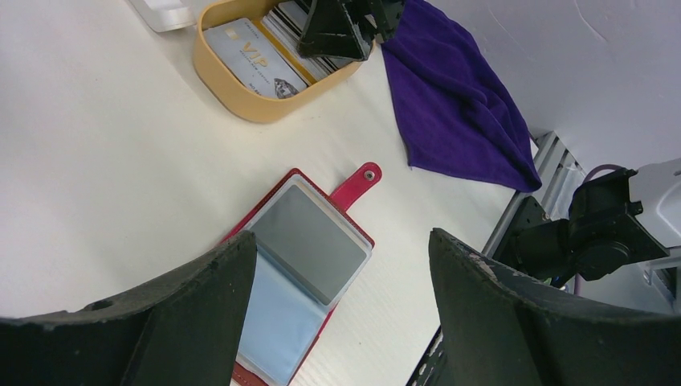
I need to know whether the pale credit card at (242, 47) is less than 10 cm from the hand's fingertips. Return JSON.
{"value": false}
